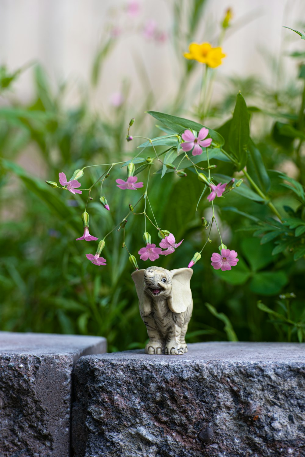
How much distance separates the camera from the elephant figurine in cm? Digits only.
46.3
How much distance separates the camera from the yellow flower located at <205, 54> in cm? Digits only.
54.4
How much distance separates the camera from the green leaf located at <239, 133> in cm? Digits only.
49.5
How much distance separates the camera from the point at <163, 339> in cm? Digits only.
47.5
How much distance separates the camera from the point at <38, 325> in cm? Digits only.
70.1
